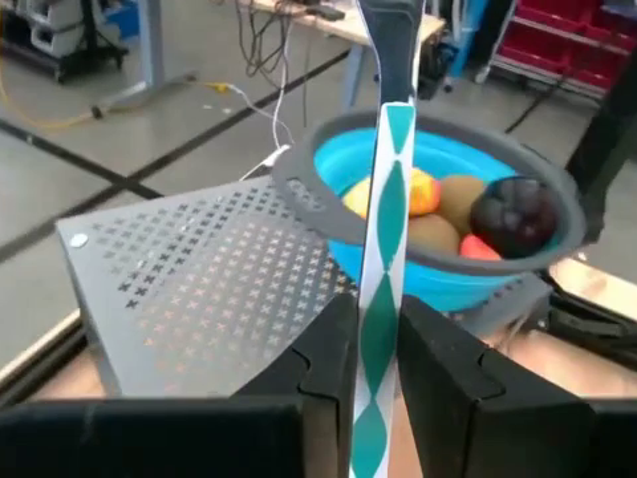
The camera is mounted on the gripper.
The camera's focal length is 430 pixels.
> Which object lies further away from the lens, the point at [216, 177] or the point at [275, 126]?
A. the point at [216, 177]
B. the point at [275, 126]
B
> Which object lies further away from the lens, the slim knife located at [377, 239] or the dark purple ball located at [519, 211]?
A. the dark purple ball
B. the slim knife
A
> Which object lies further away from the lens, the point at [64, 145] or the point at [623, 146]?
A. the point at [623, 146]
B. the point at [64, 145]
B
> Which object lies further away from the lens, the point at [526, 302] or the point at [494, 88]?
A. the point at [494, 88]
B. the point at [526, 302]
A
> I want to know how far the point at [216, 177] is from the point at [623, 146].
A. 1043 millimetres
B. 6129 millimetres
C. 1882 millimetres
D. 3396 millimetres
C
> how about the point at [331, 256], is it farther than 700 millimetres from the camera
A. No
B. Yes
A
